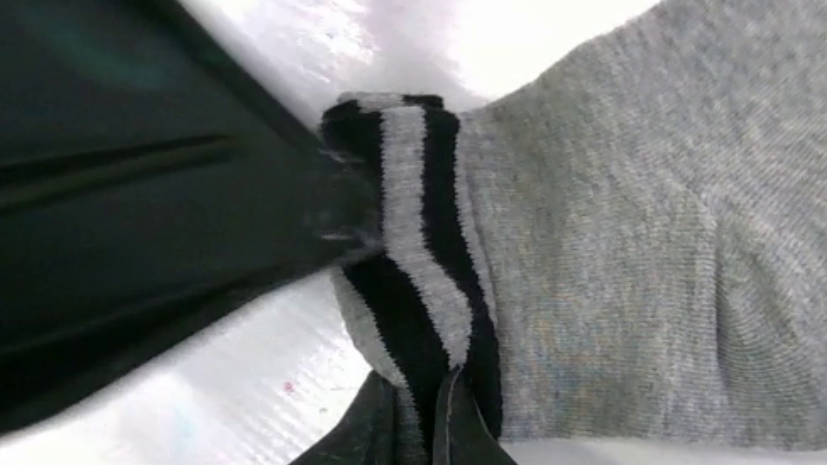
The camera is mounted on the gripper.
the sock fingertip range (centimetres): 7
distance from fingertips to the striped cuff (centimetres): 2
